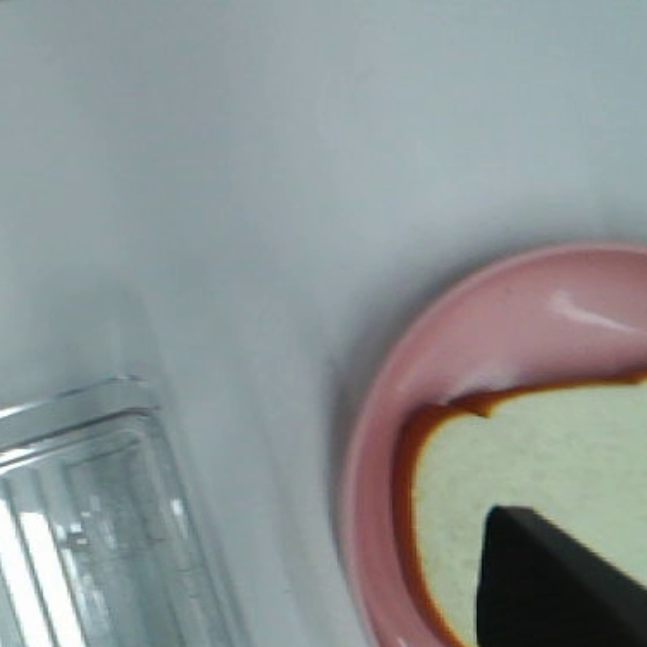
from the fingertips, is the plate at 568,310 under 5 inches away No
